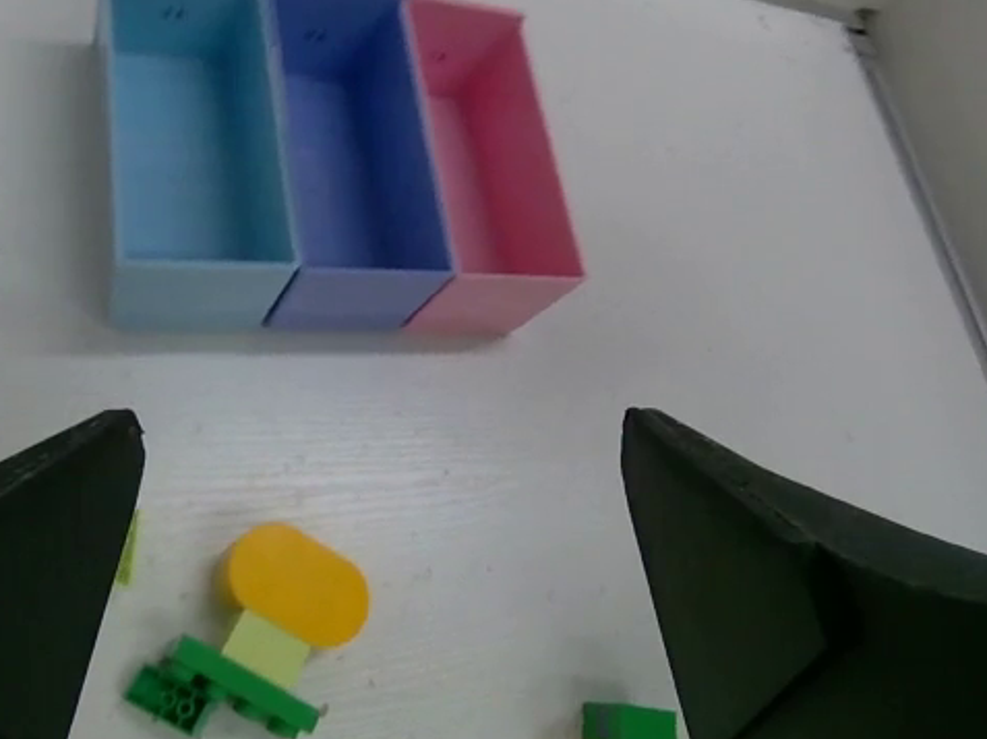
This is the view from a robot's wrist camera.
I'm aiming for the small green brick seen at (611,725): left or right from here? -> right
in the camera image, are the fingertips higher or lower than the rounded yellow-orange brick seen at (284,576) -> higher
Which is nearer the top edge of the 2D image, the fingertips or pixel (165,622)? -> the fingertips
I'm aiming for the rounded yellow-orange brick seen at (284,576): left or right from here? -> left
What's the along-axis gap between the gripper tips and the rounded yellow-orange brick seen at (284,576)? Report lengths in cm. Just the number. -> 5.2
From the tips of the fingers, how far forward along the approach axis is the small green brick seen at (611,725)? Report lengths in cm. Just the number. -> 1.4
